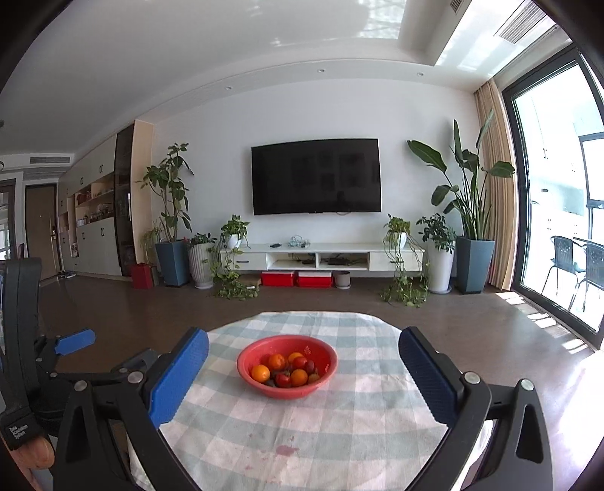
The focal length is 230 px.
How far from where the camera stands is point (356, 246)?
2.250 metres

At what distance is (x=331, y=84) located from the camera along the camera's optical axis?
2.067 m

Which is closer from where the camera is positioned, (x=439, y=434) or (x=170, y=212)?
(x=439, y=434)

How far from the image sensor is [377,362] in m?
0.479

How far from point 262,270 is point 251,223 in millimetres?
549

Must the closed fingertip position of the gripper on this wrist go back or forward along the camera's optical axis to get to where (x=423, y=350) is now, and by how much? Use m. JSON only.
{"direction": "back", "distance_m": 0.046}

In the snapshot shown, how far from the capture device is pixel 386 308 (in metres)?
1.818

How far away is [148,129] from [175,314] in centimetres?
276.7

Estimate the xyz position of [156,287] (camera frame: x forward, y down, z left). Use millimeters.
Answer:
(2479, 317, 1837)

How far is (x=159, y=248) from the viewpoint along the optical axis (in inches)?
94.40

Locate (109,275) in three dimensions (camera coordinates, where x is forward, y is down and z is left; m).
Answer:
(2.827, 0.223, 3.182)

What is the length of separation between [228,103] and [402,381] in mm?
3159

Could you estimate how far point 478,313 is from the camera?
150.9 cm

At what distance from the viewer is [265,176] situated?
235.9 centimetres

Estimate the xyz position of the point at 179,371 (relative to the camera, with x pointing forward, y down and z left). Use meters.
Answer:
(0.077, 0.044, 0.050)

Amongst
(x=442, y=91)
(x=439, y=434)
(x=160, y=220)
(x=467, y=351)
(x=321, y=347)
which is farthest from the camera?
(x=160, y=220)

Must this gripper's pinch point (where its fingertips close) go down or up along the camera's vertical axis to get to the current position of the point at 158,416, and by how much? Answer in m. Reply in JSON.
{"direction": "down", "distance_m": 0.017}

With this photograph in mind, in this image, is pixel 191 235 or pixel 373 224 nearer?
pixel 373 224

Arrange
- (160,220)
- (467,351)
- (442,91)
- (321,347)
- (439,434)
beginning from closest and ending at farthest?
(439,434) < (321,347) < (467,351) < (442,91) < (160,220)

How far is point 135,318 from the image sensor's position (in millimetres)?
1696

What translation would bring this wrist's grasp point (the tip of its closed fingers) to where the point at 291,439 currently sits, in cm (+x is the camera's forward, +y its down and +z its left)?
(16.1, 24.4, 1.8)

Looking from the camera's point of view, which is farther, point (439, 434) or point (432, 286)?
point (432, 286)

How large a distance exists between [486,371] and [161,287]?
3241mm

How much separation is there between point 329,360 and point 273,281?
2.054 metres

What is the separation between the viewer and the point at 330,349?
460 mm

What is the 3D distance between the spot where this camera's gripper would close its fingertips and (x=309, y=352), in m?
0.401

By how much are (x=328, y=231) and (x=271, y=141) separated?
1.195 metres
